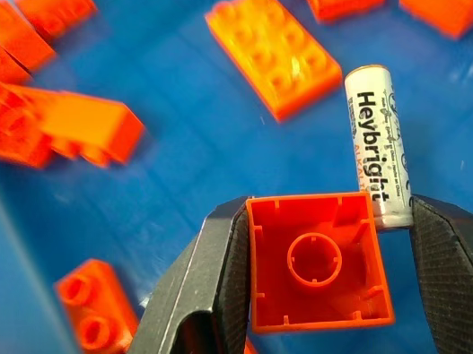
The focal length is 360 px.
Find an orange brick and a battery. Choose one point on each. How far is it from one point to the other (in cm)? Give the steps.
Orange brick: pixel (319, 274), depth ≈ 9.8 cm
Battery: pixel (382, 141), depth ≈ 10.7 cm
Offset across the image ≈ 4.3 cm
Depth offset = 10.7 − 9.8 = 0.9 cm
Total distance = √(offset across the image² + depth offset²) = √(4.3² + 0.9²) = 4.4 cm
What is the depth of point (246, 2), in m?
0.16
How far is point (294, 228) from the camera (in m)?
0.10
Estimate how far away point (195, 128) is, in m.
0.15
